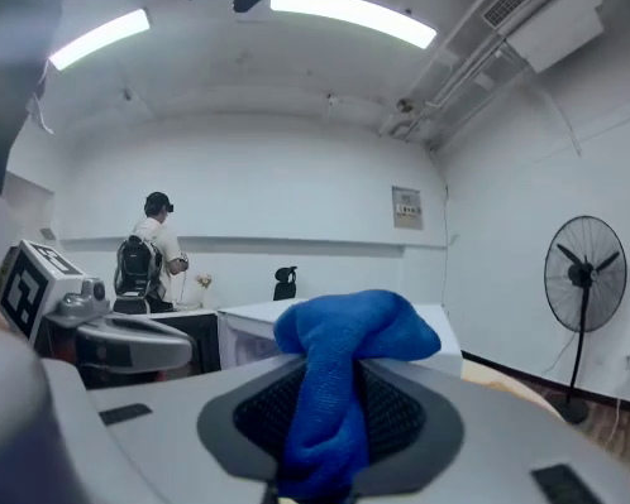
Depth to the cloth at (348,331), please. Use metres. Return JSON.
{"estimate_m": 0.09}

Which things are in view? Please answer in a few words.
Gripper, blue cloth, person, backpack, fan, ceiling lights

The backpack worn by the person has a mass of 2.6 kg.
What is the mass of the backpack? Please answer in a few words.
2.6 kg

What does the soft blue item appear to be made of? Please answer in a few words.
Soft fabric

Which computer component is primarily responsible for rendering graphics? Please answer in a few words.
The graphics processing unit

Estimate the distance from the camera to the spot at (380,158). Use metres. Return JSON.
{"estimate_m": 2.26}

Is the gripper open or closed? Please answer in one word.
Closed

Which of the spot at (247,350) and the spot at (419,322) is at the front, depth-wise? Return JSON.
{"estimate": "spot at (419,322)"}

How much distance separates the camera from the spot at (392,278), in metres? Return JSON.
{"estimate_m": 2.16}

